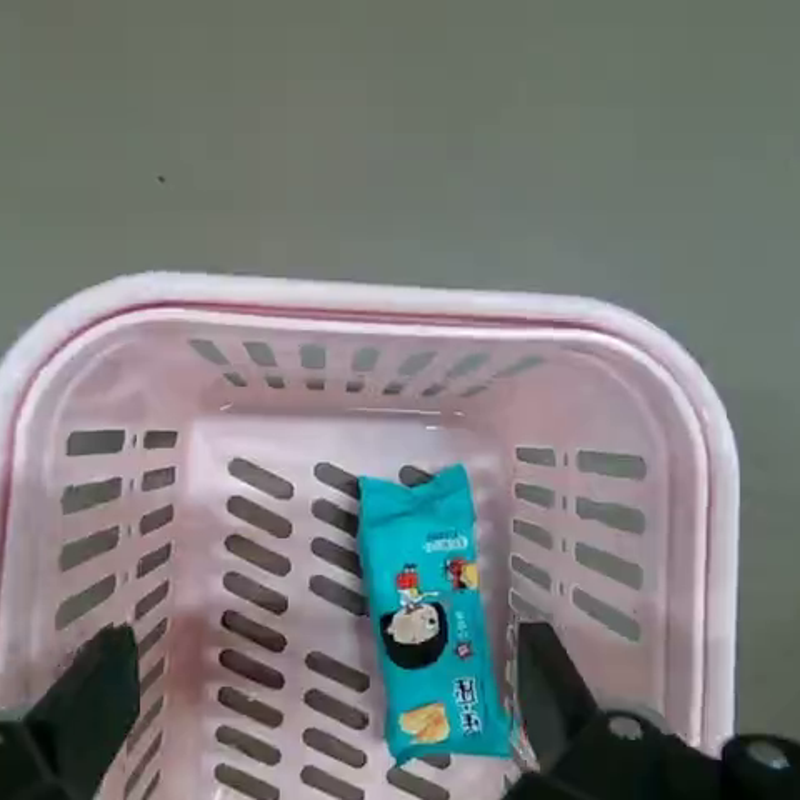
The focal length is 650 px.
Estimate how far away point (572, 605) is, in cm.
23.7
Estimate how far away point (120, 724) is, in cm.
13.2
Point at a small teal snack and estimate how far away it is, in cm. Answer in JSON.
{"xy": [417, 532], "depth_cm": 28.7}
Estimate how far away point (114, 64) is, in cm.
31.8
